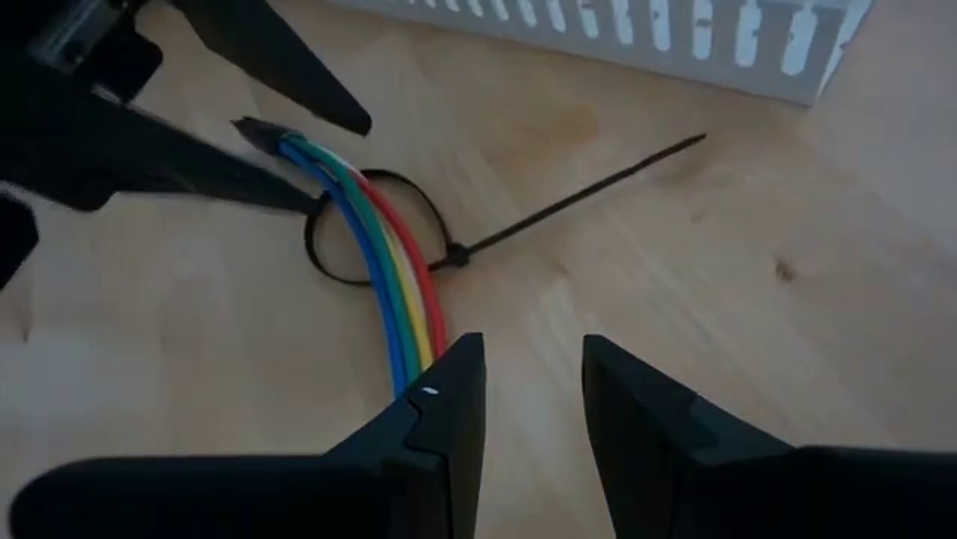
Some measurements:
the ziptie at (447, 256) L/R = left
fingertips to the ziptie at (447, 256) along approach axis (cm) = 8.0
